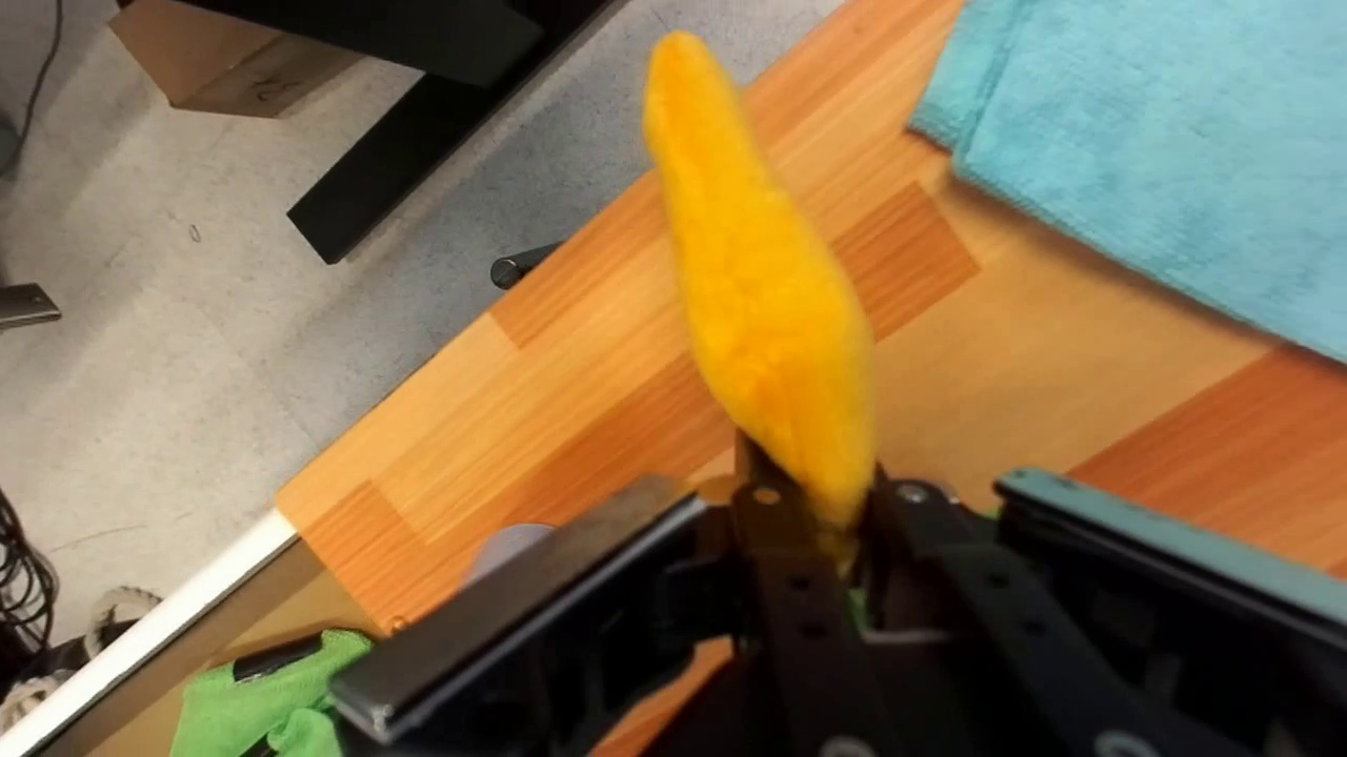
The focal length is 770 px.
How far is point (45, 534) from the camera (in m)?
1.030
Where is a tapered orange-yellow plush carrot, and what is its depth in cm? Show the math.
Location: (783, 338)
Opposite edges: (687, 321), (828, 246)
Apparent size = √((828 - 687)² + (321 - 246)²) = 160 px
Real size ≈ 3.0 cm
Distance = focal length × real size / apparent size = 770 × 3.0 / 160 = 14.4 cm
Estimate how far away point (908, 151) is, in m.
0.202
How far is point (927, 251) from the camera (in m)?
0.207
